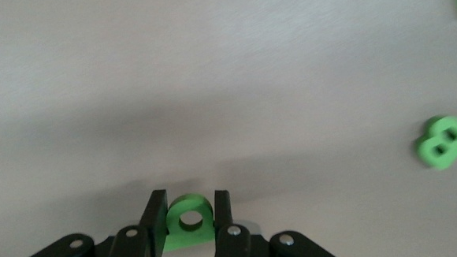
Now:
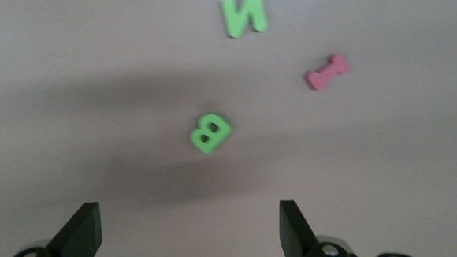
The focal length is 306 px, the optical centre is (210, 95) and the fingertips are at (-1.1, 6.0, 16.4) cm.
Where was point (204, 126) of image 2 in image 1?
[439, 133]
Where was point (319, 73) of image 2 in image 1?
out of view
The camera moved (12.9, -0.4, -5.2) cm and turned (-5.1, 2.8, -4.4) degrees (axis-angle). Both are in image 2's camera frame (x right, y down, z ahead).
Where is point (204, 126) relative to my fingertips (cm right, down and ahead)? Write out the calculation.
In image 1: (439, 133)
Lens distortion: small
With the camera's turn undone = (439, 133) rotated by (5.1, -2.8, 4.4) degrees = (412, 121)
Shift in x = 412 - 204 = 208 px
Pixels from centre = 412 - 210 = 202 px
Depth = (focal length * move right - pixels from centre * move ahead) / shift = (306 * 12.9 - 202 * (-5.2)) / 208 = (3947.4 - (-1050.4)) / 208 = 4997.8 / 208 = 24.0 cm
Right of the camera = (x - centre x) * depth / focal length = (204 - 210) * 24.0 / 306 = -0.5 cm
Down from the camera = (y - centre y) * depth / focal length = (126 - 95) * 24.0 / 306 = 2.4 cm
Offset = (right, down, depth) - fingertips = (-0.5, 2.4, 24.0) - (-1.1, 6.0, 16.4) = (0.6, -3.6, 7.6) cm
Between the fingers? no
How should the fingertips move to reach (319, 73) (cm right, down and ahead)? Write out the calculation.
In image 1: out of view, so can't triangulate
Depth by eye ≈ 24.3 cm
Right of the camera = (x - centre x) * depth / focal length = (319 - 210) * 24.3 / 306 = 8.7 cm
Down from the camera = (y - centre y) * depth / focal length = (73 - 95) * 24.3 / 306 = -1.7 cm
Offset = (right, down, depth) - fingertips = (8.7, -1.7, 24.3) - (-1.1, 6.0, 16.4) = (9.8, -7.7, 7.9) cm
Between the fingers? no
